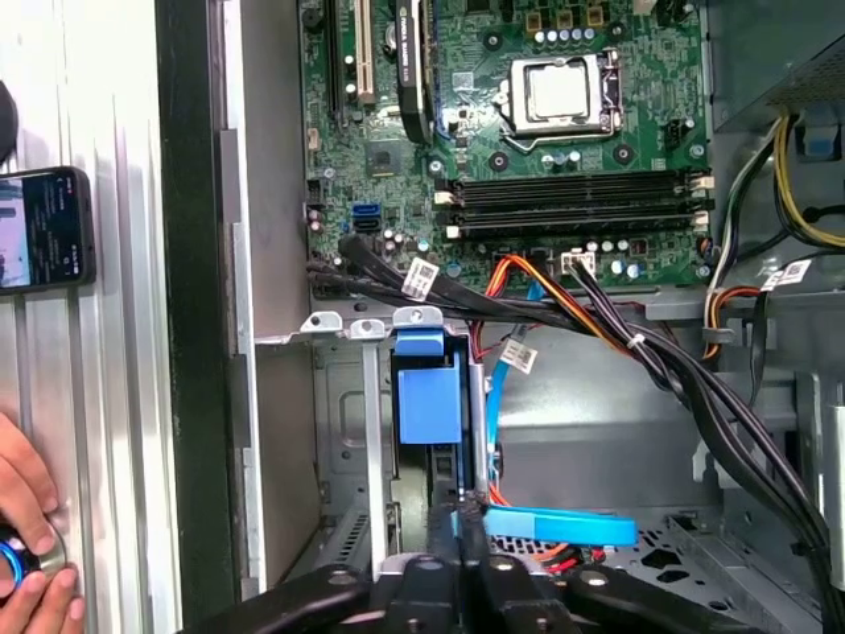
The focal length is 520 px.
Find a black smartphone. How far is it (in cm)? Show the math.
Location: (44, 229)
Edges: (40, 169), (49, 287)
Apparent size = √((49 − 40)² + (287 − 169)²) = 118 px
Physical size ≈ 7.9 cm
Depth = focal length × physical size ÷ apparent size = 520 × 7.9 ÷ 118 = 34.8 cm
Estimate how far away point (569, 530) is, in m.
0.169
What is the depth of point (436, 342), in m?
0.178
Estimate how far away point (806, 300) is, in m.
0.224
